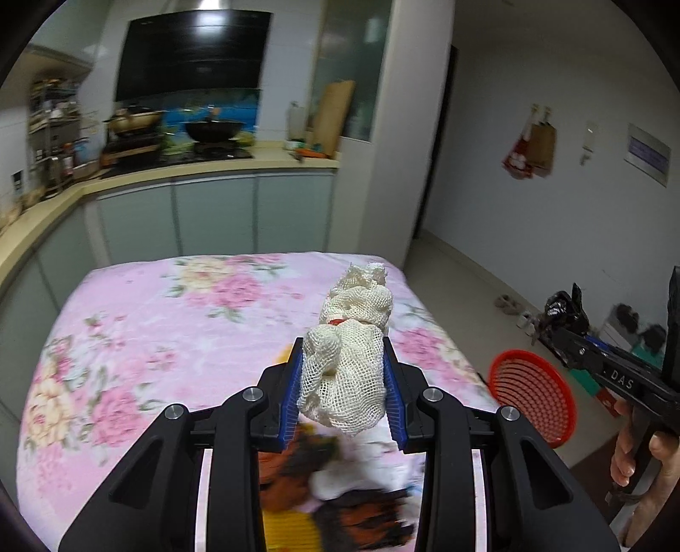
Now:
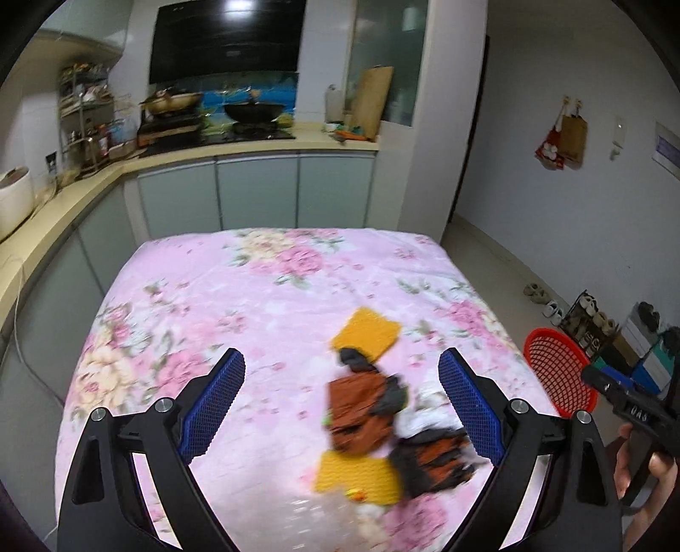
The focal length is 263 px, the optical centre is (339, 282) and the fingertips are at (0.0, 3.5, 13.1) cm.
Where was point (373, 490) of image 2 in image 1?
[297, 547]
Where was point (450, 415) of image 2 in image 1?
[378, 478]
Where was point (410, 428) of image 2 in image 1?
[331, 489]
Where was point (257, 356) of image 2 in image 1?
[181, 396]
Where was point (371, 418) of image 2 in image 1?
[281, 478]
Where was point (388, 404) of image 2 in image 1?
[301, 465]
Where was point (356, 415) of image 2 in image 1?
[265, 474]
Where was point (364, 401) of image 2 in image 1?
[273, 459]
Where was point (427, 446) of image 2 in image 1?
[353, 507]
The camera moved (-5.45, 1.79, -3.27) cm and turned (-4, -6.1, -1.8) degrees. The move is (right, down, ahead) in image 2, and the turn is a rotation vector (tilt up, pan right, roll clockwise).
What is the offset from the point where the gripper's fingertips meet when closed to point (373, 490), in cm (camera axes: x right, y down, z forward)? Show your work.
Match in image 1: (297, 547)
Lens distortion: too large to triangulate
Estimated depth ≈ 17.7 cm
Right of the camera ≈ 3.1 cm
Down from the camera ≈ 18.5 cm
Offset = (right, down, depth) − fingertips = (3.1, 18.5, 17.7) − (0.0, 3.5, 13.1) = (3.1, 15.0, 4.6) cm
Would the fingertips close on that exact spot? no
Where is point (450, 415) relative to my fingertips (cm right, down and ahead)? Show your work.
Match in image 1: (378, 478)
Lens distortion: too large to triangulate
Estimated depth ≈ 21.9 cm
Right of the camera ≈ 11.0 cm
Down from the camera ≈ 13.3 cm
Offset = (right, down, depth) − fingertips = (11.0, 13.3, 21.9) − (0.0, 3.5, 13.1) = (11.0, 9.8, 8.8) cm
Would the fingertips close on that exact spot? no
